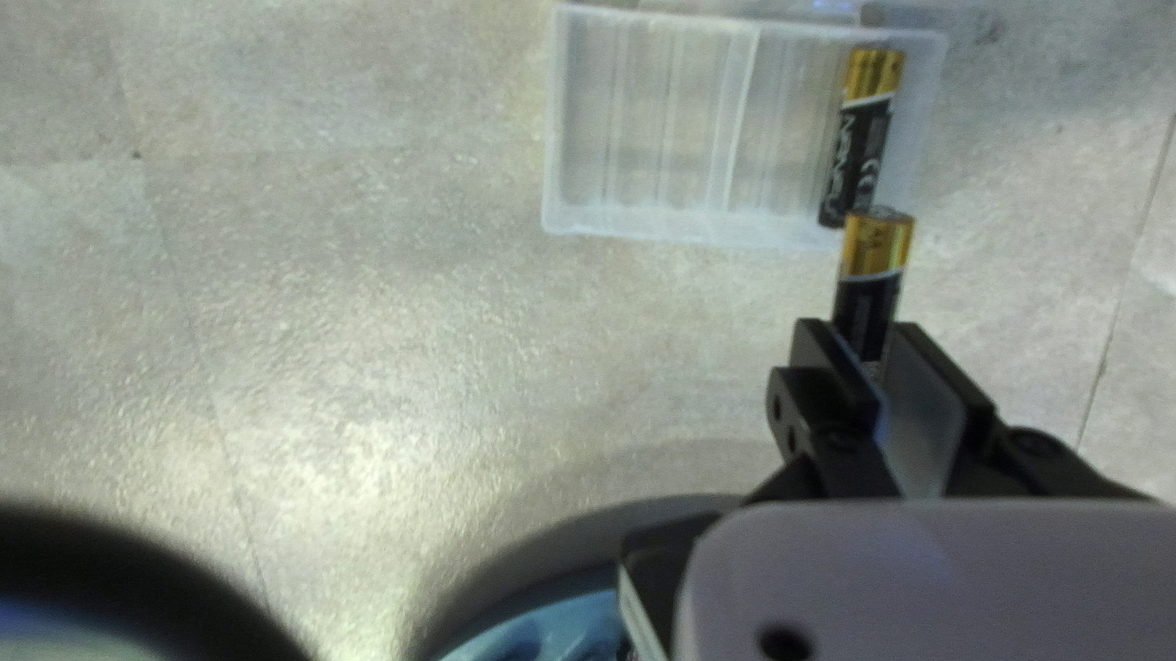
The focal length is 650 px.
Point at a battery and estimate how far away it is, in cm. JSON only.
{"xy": [876, 63], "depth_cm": 16.9}
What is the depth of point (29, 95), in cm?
18.1
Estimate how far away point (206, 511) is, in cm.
23.6
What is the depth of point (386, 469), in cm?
23.2
